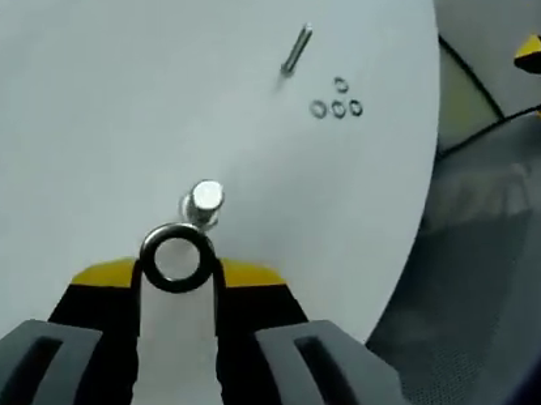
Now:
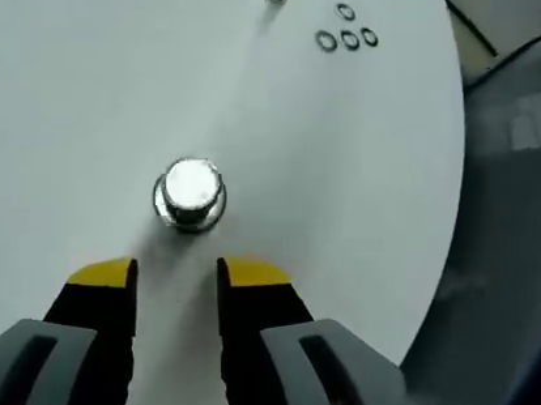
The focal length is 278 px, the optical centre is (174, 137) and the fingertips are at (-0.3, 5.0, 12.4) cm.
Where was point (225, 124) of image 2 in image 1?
[231, 167]
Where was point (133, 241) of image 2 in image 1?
[139, 242]
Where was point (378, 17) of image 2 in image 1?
[368, 89]
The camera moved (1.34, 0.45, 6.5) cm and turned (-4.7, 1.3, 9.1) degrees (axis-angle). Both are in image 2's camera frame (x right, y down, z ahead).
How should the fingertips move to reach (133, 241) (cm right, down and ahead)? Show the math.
Match in image 1: (139, 242)
Lens distortion: too large to triangulate
Estimated depth ≈ 14.3 cm
Right of the camera ≈ -2.2 cm
Down from the camera ≈ 5.7 cm
From the fingertips = (right, down, depth) − fingertips = (-2.2, 5.7, 14.3) − (-0.3, 5.0, 12.4) = (-1.9, 0.7, 1.9) cm
Between the fingers? no
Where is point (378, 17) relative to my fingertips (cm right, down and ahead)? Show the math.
Match in image 1: (368, 89)
Lens distortion: too large to triangulate
Estimated depth ≈ 18.7 cm
Right of the camera ≈ 18.9 cm
Down from the camera ≈ -11.1 cm
From the fingertips = (right, down, depth) − fingertips = (18.9, -11.1, 18.7) − (-0.3, 5.0, 12.4) = (19.2, -16.1, 6.3) cm
Between the fingers? no
